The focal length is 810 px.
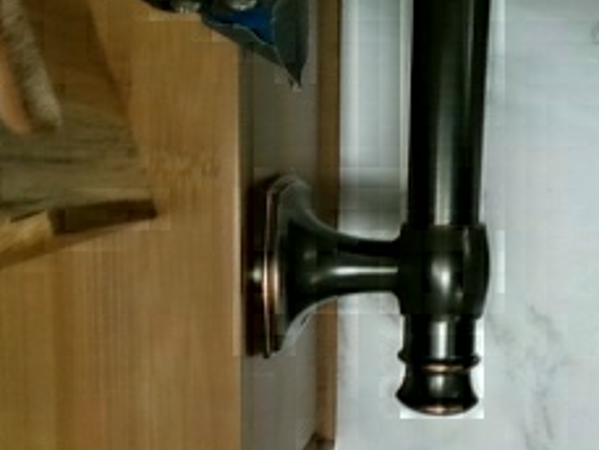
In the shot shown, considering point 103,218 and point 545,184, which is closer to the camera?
point 103,218

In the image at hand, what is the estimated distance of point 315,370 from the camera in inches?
11.92

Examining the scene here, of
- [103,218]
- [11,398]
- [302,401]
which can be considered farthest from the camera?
[302,401]

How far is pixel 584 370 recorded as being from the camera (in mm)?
302

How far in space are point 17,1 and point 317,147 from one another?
5.35 inches

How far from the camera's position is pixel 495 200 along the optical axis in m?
0.30

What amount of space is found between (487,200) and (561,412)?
8.7 cm

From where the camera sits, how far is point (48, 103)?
0.548 ft

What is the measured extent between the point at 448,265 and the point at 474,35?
0.06 meters

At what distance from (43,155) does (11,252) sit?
0.069ft

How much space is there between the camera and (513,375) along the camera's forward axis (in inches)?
12.16

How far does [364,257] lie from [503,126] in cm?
10.1

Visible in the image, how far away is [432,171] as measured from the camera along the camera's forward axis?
0.23 metres

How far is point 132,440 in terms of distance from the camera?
0.676 feet

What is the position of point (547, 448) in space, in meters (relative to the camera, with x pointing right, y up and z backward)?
(0.097, -0.087, -0.309)

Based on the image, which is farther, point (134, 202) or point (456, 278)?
point (456, 278)

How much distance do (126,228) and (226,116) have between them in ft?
0.12

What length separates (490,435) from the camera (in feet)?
1.03

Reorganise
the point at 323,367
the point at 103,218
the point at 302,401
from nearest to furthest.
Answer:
the point at 103,218
the point at 302,401
the point at 323,367

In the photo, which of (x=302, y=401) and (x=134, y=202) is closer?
(x=134, y=202)

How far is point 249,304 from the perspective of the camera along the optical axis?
0.703ft

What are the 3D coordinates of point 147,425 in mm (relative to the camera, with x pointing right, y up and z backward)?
(-38, -50, -204)

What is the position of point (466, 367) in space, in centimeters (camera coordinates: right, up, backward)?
(4.8, -4.1, -23.0)
